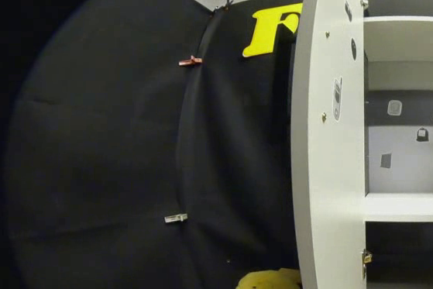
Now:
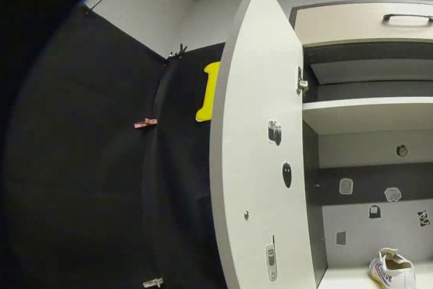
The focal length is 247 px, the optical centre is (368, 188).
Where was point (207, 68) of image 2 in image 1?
[256, 14]
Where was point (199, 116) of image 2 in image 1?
[246, 52]
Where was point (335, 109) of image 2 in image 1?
[394, 25]
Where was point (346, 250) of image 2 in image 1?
[390, 174]
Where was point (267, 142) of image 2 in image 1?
[343, 13]
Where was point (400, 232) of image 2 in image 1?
out of view
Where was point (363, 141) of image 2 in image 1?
[414, 70]
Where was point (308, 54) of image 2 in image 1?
out of view
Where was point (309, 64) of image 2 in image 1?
out of view
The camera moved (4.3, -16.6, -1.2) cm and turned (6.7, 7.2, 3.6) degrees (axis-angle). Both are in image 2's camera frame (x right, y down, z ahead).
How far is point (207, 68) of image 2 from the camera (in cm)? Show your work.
Match in image 1: (256, 14)
Lens distortion: too large to triangulate
Depth by eye ≈ 79.7 cm
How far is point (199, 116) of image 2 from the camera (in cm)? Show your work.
Match in image 1: (246, 52)
Lens distortion: too large to triangulate
Depth by eye ≈ 79.2 cm
